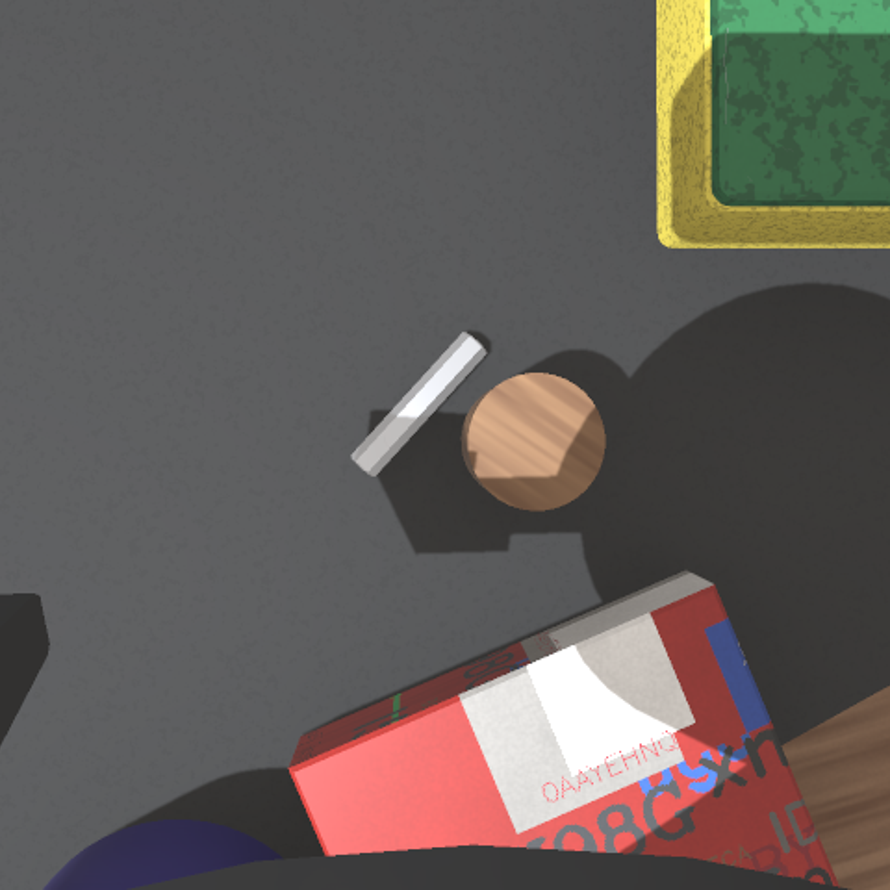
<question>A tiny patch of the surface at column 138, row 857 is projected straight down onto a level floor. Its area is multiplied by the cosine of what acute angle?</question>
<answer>About 89 degrees</answer>
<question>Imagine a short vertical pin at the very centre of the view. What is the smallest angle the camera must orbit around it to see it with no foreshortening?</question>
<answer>About 88 degrees</answer>
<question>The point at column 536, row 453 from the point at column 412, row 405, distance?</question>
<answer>About 2.9 cm</answer>
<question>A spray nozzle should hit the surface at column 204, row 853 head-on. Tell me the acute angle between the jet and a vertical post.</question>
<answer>About 89 degrees</answer>
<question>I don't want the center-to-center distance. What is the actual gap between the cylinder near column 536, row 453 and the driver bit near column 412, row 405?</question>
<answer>About 0.4 cm</answer>
